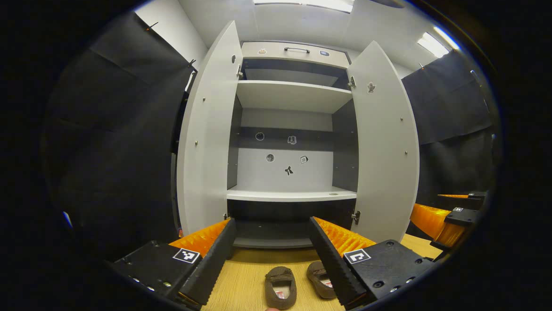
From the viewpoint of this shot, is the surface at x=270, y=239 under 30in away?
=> yes
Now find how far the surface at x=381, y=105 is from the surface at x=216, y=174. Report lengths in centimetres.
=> 53.3cm
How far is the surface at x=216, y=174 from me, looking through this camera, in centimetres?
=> 38.0cm
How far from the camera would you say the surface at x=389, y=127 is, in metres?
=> 0.330m
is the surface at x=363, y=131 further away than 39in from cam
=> no
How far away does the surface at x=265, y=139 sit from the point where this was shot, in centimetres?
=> 75.5cm
